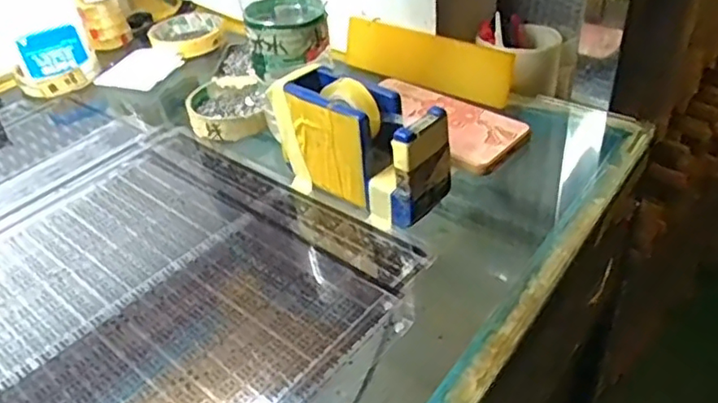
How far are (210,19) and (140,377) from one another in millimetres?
531

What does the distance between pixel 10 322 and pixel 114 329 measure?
0.234ft

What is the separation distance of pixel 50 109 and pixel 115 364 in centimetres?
38.0

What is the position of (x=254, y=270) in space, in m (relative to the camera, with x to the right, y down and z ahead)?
(-0.070, 0.047, 0.421)

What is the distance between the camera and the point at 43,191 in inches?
20.59

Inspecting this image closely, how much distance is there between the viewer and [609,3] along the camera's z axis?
0.503 m

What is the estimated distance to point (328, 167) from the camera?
0.464 meters

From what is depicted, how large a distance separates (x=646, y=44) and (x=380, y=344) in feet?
1.315

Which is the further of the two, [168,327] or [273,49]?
[273,49]

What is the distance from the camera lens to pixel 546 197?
2.287 ft

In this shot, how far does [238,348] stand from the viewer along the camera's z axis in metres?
0.368

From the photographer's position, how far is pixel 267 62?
0.493m

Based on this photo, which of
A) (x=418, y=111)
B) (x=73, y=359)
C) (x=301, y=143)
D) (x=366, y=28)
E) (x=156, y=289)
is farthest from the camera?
(x=366, y=28)

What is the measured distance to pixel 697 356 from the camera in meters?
1.069

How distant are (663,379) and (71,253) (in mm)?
1048

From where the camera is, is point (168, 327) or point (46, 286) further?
point (46, 286)

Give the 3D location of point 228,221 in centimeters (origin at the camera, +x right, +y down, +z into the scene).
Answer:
(-9.7, 1.5, 46.5)

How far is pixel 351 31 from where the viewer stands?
65.7cm

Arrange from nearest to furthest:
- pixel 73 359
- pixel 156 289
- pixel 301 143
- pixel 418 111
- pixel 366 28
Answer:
pixel 73 359, pixel 156 289, pixel 301 143, pixel 418 111, pixel 366 28

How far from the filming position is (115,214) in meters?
0.487

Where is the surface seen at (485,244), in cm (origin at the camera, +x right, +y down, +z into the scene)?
(14.0, 4.8, 67.8)
